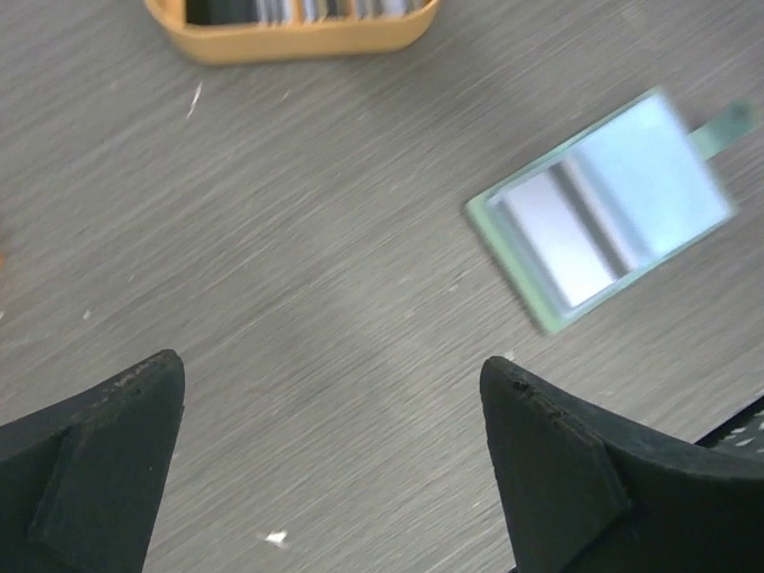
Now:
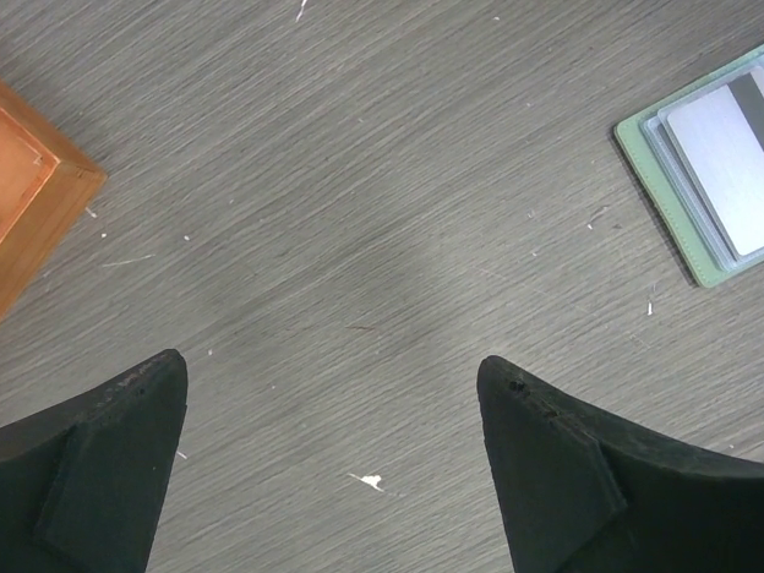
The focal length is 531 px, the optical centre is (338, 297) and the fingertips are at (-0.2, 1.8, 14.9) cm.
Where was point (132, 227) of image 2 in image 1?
[30, 307]
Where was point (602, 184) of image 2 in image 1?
[460, 252]
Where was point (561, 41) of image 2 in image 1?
[415, 135]
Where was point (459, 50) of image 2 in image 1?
[332, 143]
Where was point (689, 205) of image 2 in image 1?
[529, 266]
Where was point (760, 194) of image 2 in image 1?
[580, 256]
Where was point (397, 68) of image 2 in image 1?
[279, 157]
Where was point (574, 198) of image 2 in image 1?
[438, 265]
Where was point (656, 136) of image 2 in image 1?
[498, 211]
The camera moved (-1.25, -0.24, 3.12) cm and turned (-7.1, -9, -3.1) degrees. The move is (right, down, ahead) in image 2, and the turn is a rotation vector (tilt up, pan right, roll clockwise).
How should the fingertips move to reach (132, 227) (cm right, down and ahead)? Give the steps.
In image 1: (30, 307)
Lens distortion: small
With the camera's turn undone = (30, 307) rotated by (7.1, 9, 3.1) degrees = (133, 229)
Shift in y = 229 - 227 = 2 px, too small to triangulate
Depth by eye ≈ 33.6 cm
Right of the camera = (x - centre x) × depth / focal length = (132 - 338) × 33.6 / 531 = -13.0 cm
Down from the camera = (y - centre y) × depth / focal length = (227 - 297) × 33.6 / 531 = -4.4 cm
From the fingertips = (right, down, depth) - fingertips = (-13.0, -4.4, 33.6) - (-0.2, 1.8, 14.9) = (-12.8, -6.2, 18.7) cm
Would closing now pinch that exact spot? no
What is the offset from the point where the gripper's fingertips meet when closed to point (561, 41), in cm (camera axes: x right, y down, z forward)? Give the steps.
In image 1: (415, 135)
Lens distortion: small
With the camera's turn undone = (415, 135) rotated by (7.1, 9, 3.1) degrees = (520, 59)
Shift in x = 520 - 561 = -41 px
Pixels from centre = 520 - 338 = 182 px
Depth = (focal length × move right - pixels from centre × move ahead) / shift = (531 × (-1.25) - 182 × 3.12) / (-41) = (-663.75 - 567.84) / (-41) = -1231.59 / (-41) = 30.0 cm
Right of the camera ≈ 12.7 cm
Down from the camera ≈ -14.7 cm
From the fingertips = (right, down, depth) - fingertips = (12.7, -14.7, 30.0) - (-0.2, 1.8, 14.9) = (12.9, -16.5, 15.1) cm
Would closing now pinch that exact spot? no
